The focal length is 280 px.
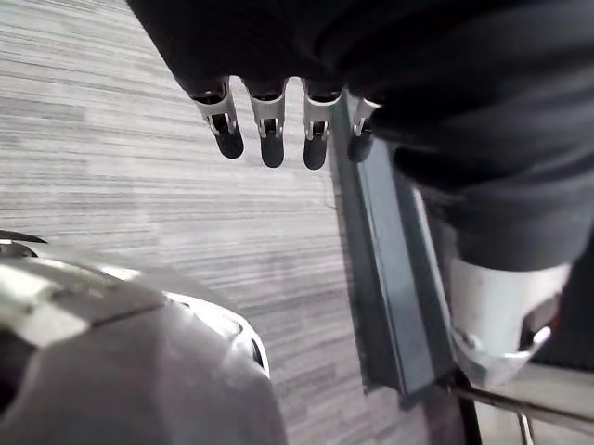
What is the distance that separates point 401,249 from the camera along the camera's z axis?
0.693 meters

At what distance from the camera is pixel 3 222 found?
1.487ft

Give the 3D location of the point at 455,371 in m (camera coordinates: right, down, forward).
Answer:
(0.365, 0.343, 0.696)

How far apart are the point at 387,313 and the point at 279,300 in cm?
25.7

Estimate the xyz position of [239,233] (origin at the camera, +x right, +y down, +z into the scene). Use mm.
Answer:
(-151, 4, 648)

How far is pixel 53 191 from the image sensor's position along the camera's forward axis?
19.49 inches

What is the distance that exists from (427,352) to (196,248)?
0.568 m

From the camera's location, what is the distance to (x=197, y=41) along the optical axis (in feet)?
0.235

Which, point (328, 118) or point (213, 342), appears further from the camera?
point (213, 342)

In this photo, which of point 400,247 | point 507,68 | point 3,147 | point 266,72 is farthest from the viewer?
point 400,247

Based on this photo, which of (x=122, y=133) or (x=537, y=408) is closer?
(x=122, y=133)

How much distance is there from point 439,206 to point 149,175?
625 millimetres

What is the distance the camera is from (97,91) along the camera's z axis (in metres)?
0.557

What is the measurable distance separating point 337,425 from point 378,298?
306mm

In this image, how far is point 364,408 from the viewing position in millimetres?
705

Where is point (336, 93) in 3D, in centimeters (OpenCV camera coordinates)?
(1.3, -5.9, 12.1)

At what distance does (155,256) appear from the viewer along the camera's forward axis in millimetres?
555

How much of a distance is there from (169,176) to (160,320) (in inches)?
20.04

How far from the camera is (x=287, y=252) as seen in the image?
697mm

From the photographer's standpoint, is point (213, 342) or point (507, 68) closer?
point (507, 68)

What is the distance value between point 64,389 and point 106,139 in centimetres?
57.1

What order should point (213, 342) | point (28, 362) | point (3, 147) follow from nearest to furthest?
point (28, 362) < point (213, 342) < point (3, 147)

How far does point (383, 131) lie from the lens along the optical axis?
7.0cm
